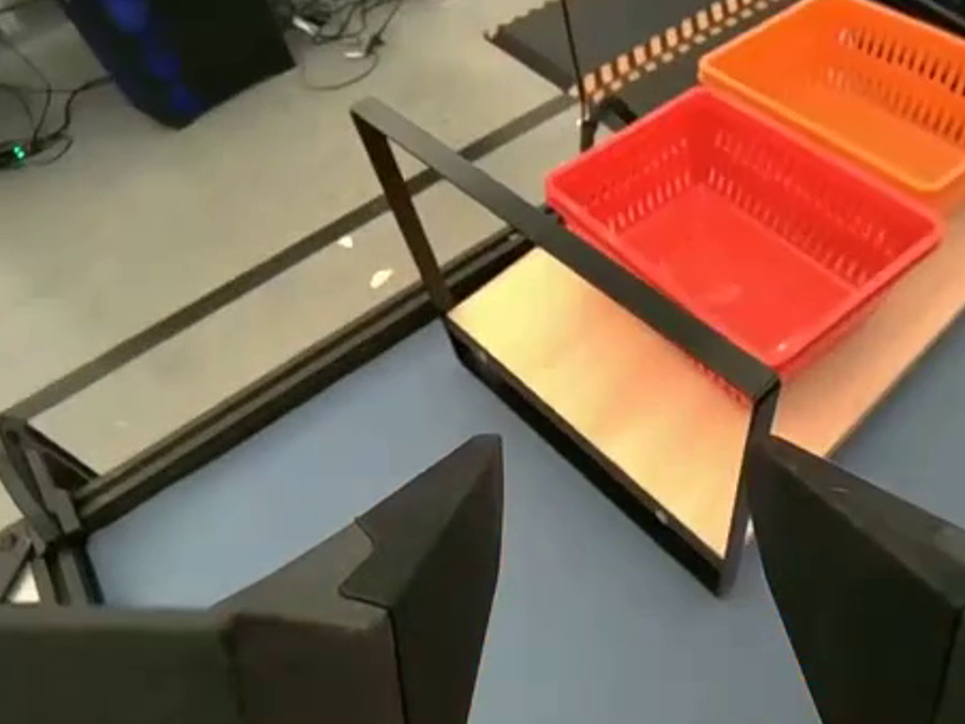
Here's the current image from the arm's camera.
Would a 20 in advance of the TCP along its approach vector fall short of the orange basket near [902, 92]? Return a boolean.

False

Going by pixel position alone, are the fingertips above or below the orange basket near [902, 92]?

In the photo, the fingertips are below the orange basket near [902, 92].

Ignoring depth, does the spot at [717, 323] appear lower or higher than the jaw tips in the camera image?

In the camera image, the spot at [717, 323] appears higher than the jaw tips.

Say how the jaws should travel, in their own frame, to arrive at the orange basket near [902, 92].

The gripper should go 18.7 cm right, 6.2 cm up and 33.3 cm forward.

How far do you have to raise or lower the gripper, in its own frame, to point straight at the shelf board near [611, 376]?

In the tool frame, the vertical correction needed to align with the shelf board near [611, 376] is 7.4 cm down.

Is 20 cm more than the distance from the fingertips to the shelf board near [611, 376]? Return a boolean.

False

